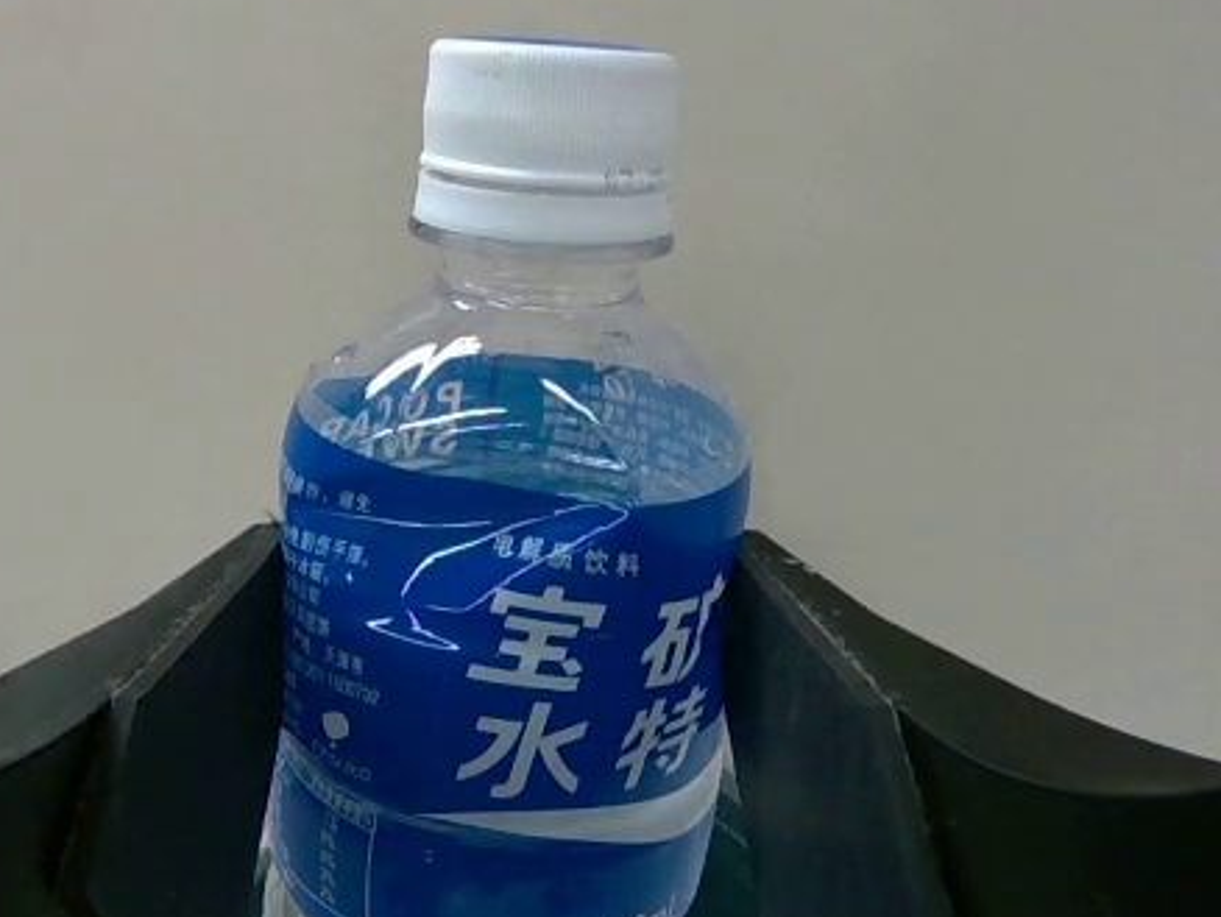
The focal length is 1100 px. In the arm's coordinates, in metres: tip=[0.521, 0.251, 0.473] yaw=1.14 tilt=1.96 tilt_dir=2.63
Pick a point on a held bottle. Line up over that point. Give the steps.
Held bottle: pixel (514, 695)
Going straight down, the gripper lands at: (501, 550)
Gap right in the image ≈ 0.003 m
Gap up in the image ≈ -0.035 m
Image right, in the arm's axes = (cos(yaw), sin(yaw)) = (cos(1.14), sin(1.14)) = (0.418, 0.909)
Image up, in the arm's axes = (-sin(yaw), cos(yaw)) = (-0.909, 0.418)
Move = gap right × image right + gap up × image up = 0.003 × (0.418, 0.909) + (-0.035) × (-0.909, 0.418) = (0.033, -0.012) m
Target = tip + move = (0.521, 0.251) + (0.033, -0.012) = (0.554, 0.239) m
Distance to move = √(0.033² + (-0.012)²) = 0.035 m
Lined up already (within 0.02 m)? 0.035 ≥ 0.02, so no
